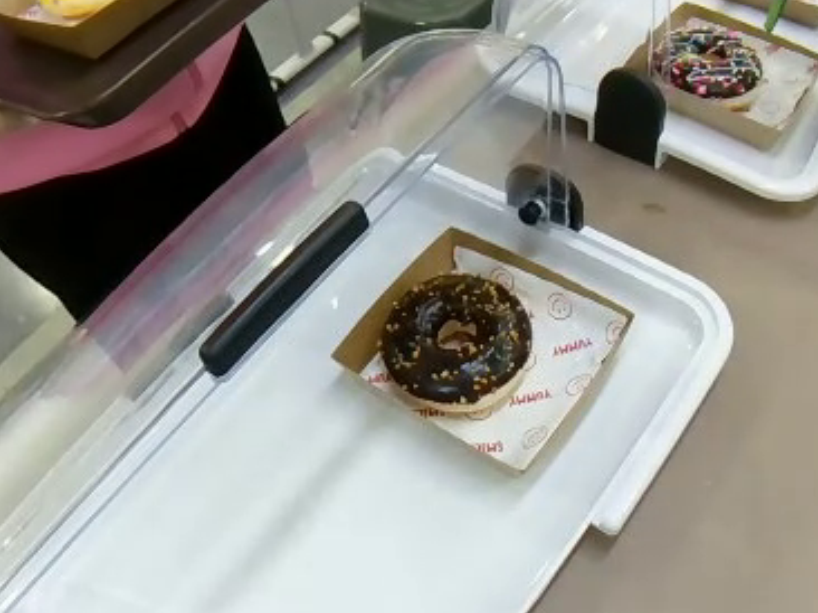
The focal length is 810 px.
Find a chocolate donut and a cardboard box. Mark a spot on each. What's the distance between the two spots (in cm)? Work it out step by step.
Chocolate donut: at (454, 343), depth ≈ 49.1 cm
Cardboard box: at (763, 124), depth ≈ 53.3 cm
Gap across the image ≈ 30.6 cm
Depth gap = 53.3 - 49.1 = 4.2 cm
Distance = √(gap across the image² + depth gap²) = √(30.6² + 4.2²) = 30.9 cm
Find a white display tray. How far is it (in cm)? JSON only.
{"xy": [316, 567], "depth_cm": 46.1}
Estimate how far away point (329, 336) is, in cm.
54.1
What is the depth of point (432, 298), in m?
0.509
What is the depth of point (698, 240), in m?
0.531
